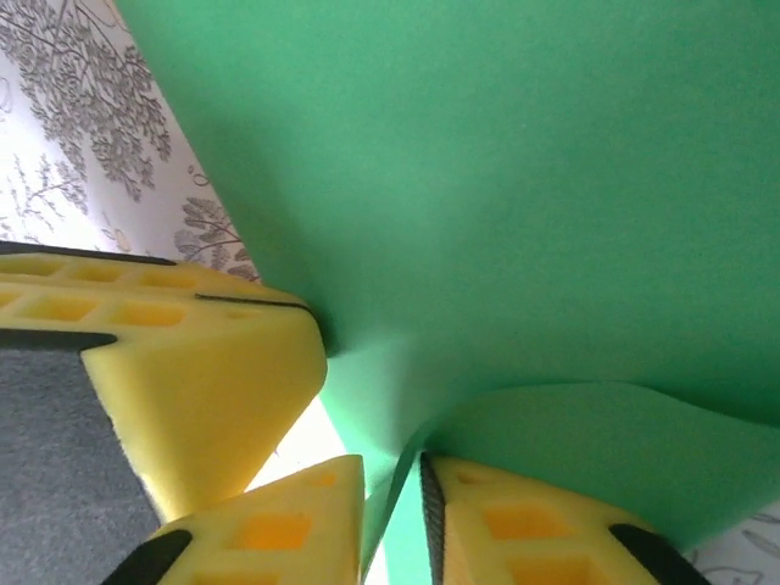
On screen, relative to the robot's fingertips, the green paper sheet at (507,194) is higher.
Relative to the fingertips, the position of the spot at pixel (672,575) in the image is lower.
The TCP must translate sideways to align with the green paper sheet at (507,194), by 0.012 meters to the right.
